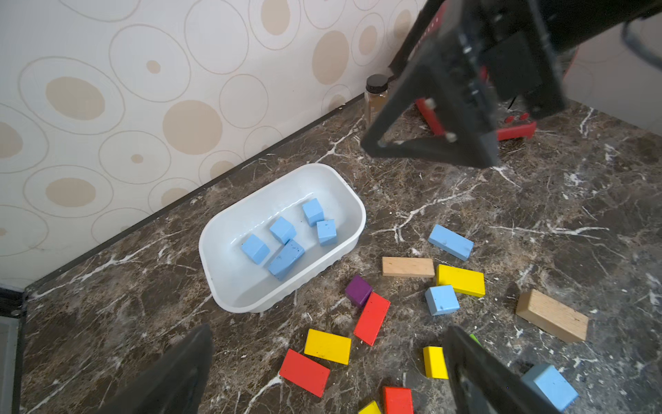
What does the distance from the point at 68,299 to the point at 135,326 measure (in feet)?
0.50

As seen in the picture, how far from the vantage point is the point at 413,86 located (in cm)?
10.6

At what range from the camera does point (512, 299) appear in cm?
32.7

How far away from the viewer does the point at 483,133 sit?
0.11 m

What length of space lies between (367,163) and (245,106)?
0.28 m

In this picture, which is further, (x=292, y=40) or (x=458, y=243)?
(x=292, y=40)

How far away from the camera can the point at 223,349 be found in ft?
1.09

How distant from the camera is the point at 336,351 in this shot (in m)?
0.30

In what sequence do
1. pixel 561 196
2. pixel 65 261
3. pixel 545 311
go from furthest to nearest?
pixel 65 261 → pixel 561 196 → pixel 545 311

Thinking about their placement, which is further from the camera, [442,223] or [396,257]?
[442,223]

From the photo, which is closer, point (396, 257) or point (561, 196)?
point (396, 257)

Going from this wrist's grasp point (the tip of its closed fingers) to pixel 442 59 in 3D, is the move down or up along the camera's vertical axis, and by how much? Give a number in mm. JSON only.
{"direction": "up", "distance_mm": 105}

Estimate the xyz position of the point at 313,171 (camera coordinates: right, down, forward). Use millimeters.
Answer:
(-27, -57, 420)

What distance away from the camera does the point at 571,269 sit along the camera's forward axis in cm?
33.9

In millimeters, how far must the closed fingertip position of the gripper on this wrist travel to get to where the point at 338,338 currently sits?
246

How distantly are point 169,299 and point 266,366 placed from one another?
7.82 inches

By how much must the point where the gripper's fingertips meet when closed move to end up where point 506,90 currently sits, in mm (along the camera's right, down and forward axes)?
(82, -100, 12)

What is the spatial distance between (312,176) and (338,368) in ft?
0.93

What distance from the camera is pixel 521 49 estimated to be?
3.68 inches

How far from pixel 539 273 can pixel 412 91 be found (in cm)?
38.4

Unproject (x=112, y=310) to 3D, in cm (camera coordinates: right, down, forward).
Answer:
(-35.6, 16.2, 38.1)

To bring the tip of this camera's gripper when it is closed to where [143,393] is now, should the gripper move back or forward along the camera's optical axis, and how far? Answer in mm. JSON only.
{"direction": "back", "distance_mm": 34}

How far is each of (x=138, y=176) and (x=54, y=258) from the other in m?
0.22

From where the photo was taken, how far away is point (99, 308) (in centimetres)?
38.5

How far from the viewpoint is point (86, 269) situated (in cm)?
42.5

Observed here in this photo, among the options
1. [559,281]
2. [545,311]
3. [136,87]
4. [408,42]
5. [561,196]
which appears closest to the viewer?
[408,42]

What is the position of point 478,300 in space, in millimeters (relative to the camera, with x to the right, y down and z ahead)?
(214, 127, 331)
